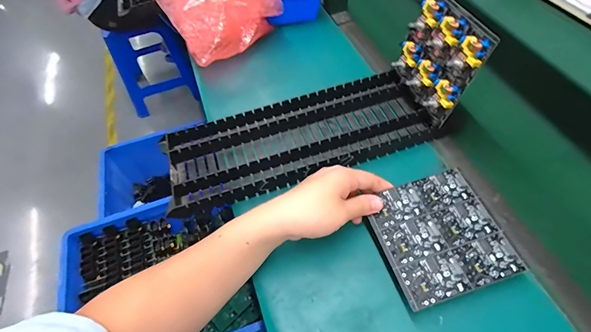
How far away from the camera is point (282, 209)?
0.380 meters

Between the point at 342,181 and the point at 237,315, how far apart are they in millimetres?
685

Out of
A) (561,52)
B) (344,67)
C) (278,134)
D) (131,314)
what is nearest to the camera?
(131,314)

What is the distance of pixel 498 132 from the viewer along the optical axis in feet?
1.779

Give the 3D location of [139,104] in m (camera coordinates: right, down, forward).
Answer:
(-0.748, -0.294, 1.672)

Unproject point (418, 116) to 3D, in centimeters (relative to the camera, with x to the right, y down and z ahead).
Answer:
(18.3, -7.4, 51.9)

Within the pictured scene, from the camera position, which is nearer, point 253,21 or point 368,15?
point 253,21

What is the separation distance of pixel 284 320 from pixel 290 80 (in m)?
0.515

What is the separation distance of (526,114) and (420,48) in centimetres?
22.8

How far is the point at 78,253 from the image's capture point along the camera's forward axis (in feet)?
3.035

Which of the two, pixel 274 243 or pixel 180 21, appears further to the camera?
pixel 180 21

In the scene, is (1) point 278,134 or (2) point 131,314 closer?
(2) point 131,314

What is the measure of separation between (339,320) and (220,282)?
0.138 metres

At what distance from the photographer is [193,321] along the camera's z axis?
0.392 m

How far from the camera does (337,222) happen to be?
38.7cm

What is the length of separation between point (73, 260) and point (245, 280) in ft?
2.458

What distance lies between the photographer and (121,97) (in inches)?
67.44

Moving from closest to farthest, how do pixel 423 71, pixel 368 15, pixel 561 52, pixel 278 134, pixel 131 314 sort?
pixel 131 314
pixel 423 71
pixel 278 134
pixel 561 52
pixel 368 15

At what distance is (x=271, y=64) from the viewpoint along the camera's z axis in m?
0.732

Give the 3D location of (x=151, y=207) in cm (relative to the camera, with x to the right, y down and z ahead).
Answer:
(-40.1, 11.7, 97.1)

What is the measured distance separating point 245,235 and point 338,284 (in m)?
0.124

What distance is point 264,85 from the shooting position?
29.27 inches

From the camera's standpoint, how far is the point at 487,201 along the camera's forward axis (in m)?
0.445
